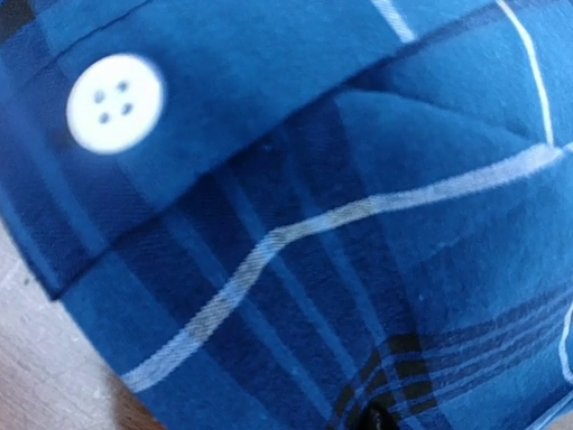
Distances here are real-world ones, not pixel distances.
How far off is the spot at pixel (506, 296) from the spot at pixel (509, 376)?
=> approx. 1.3 inches
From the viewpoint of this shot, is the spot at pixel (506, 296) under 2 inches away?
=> no
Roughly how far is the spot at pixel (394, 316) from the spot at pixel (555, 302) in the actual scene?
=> approx. 1.9 inches
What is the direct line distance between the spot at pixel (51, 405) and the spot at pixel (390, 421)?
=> approx. 3.4 inches
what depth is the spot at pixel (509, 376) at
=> approx. 3.4 inches
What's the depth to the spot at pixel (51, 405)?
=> approx. 3.1 inches
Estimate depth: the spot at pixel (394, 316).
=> approx. 2.8 inches
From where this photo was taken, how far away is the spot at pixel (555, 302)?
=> approx. 3.1 inches
